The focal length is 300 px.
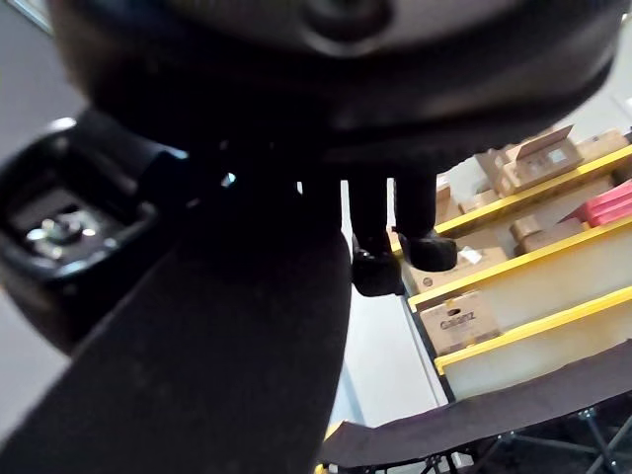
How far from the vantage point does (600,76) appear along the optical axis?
45 mm

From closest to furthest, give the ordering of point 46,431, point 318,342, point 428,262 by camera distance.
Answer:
point 46,431 < point 318,342 < point 428,262

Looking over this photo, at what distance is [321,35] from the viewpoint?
0.038 metres

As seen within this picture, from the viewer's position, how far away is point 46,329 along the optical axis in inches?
1.69

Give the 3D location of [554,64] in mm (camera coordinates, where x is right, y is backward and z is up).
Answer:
(32, -41, 25)

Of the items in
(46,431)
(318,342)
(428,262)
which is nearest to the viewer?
(46,431)

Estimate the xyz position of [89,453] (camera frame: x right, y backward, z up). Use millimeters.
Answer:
(-26, -33, -23)

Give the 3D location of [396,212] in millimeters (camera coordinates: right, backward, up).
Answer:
(28, -113, 12)

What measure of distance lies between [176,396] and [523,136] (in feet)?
0.224

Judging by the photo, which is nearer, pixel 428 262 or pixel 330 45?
pixel 330 45

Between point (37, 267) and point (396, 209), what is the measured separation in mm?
99

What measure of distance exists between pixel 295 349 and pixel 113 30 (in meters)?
0.052

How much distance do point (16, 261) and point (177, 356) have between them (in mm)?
26

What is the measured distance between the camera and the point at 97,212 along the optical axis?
0.046 m

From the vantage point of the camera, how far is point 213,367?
43mm

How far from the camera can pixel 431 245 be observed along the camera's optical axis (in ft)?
0.431

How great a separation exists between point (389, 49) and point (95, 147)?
4.7cm

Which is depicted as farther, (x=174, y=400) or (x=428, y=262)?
(x=428, y=262)

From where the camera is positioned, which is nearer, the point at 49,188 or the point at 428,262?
the point at 49,188

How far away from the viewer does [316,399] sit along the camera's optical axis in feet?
0.167

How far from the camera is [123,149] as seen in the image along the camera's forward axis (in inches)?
1.89

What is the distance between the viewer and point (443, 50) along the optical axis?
0.128ft
